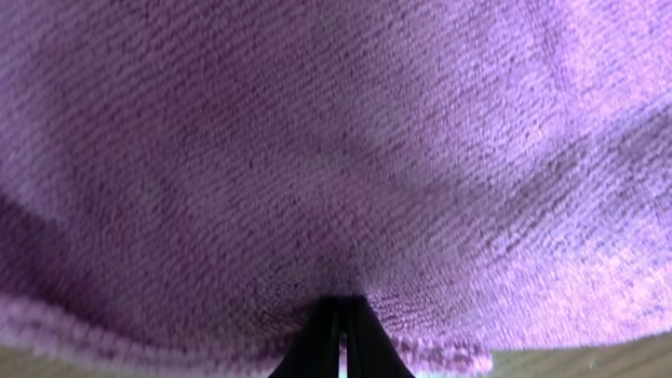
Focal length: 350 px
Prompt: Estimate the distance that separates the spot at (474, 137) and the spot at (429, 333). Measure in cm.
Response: 5.5 cm

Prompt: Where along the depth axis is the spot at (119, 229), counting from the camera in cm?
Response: 8.1 cm

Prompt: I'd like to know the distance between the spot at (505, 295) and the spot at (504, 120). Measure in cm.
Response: 4.7 cm

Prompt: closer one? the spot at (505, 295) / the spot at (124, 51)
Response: the spot at (124, 51)

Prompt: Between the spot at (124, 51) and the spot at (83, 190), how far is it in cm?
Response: 3.2 cm

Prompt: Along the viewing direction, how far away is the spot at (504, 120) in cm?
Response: 8.7 cm

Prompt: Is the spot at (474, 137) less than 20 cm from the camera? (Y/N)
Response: Y

